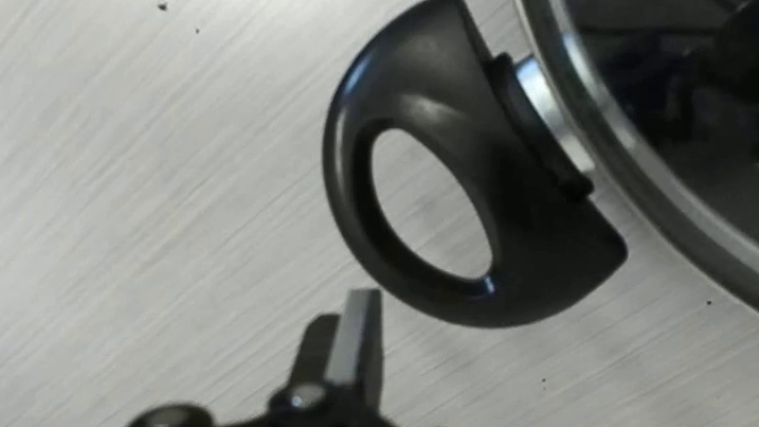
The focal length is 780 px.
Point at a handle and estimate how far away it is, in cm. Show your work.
Position in the image: (535, 219)
Edge pixels: (363, 49), (537, 321)
Size in pixels = sqrt((537 - 363)^2 + (321 - 49)^2) = 323 px
True size: about 7.8 cm
Depth = focal length * true size / size in pixels = 780 * 7.8 / 323 = 18.8 cm
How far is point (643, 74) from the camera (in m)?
0.172
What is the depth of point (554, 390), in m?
0.327
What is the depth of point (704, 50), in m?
0.169
